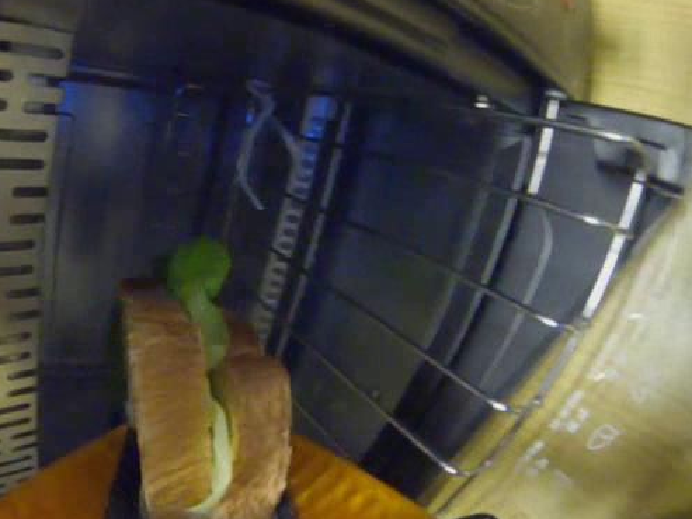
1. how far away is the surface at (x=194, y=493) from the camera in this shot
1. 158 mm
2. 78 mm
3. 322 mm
2
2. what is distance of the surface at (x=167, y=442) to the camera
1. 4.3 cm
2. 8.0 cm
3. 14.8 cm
2
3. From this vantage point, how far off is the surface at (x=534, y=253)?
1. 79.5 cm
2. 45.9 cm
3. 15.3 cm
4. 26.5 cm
3
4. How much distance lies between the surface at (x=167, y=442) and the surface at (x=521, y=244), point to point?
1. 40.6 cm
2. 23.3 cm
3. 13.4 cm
3
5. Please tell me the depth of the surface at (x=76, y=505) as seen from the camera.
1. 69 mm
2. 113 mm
1
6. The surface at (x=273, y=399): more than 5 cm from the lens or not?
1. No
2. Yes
2
